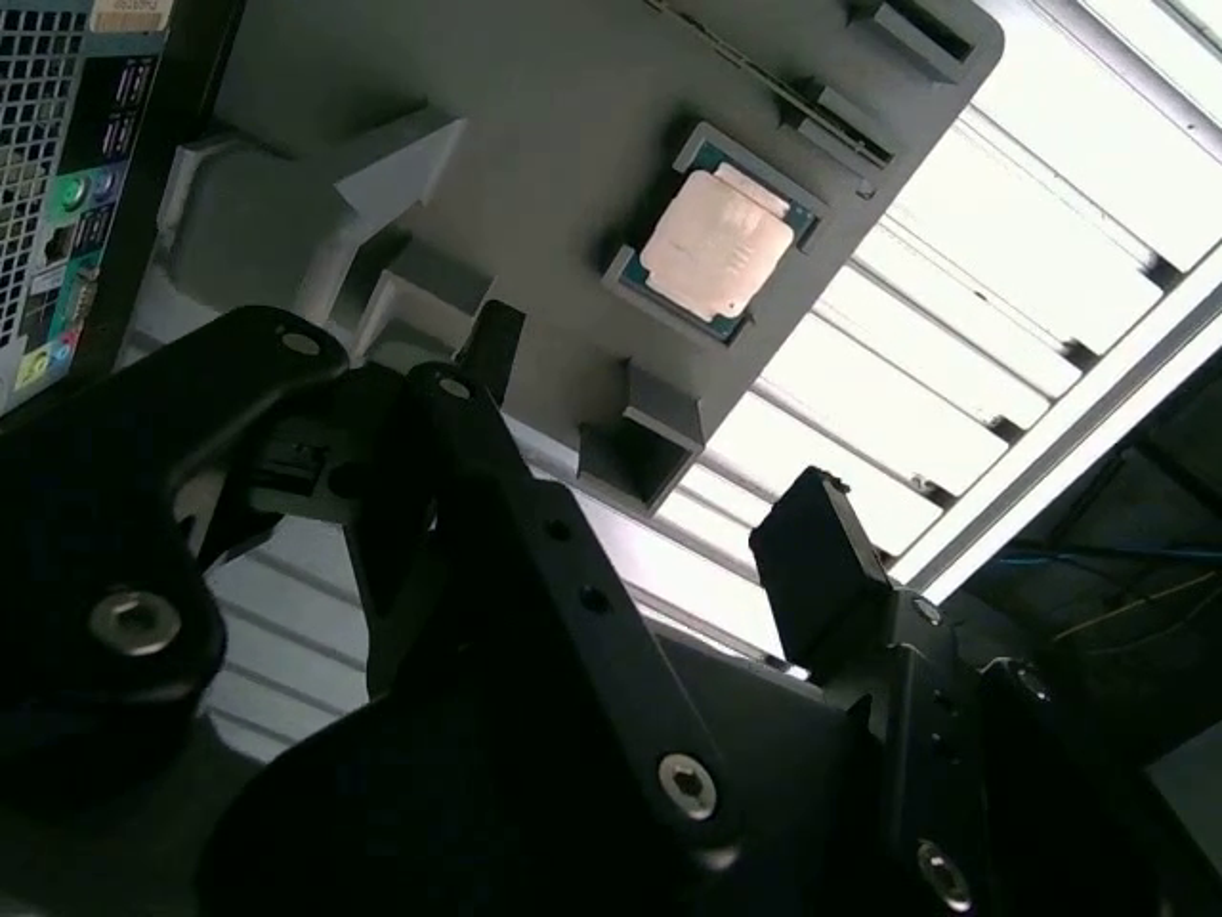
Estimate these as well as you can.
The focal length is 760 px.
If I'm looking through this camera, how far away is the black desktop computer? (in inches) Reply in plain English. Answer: The black desktop computer has a depth from the camera of 8.7 in.
